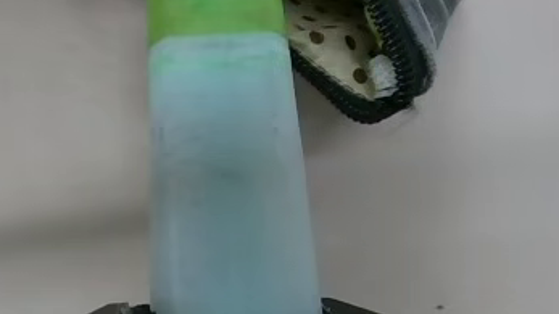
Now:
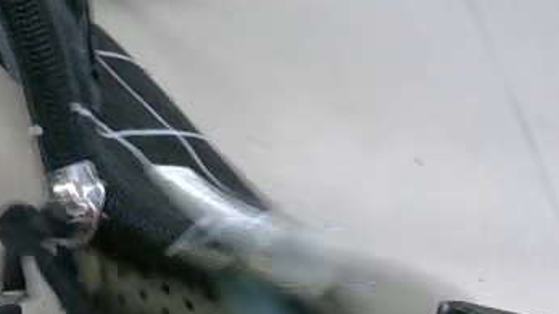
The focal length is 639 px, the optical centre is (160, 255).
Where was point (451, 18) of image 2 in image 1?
out of view
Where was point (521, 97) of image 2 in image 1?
out of view
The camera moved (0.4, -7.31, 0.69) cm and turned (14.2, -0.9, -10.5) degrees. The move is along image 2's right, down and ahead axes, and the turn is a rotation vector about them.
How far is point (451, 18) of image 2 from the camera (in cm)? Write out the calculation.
In image 1: out of view, so can't triangulate
Depth ≈ 34.3 cm
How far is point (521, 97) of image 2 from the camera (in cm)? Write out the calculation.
In image 1: out of view, so can't triangulate
Depth ≈ 33.8 cm
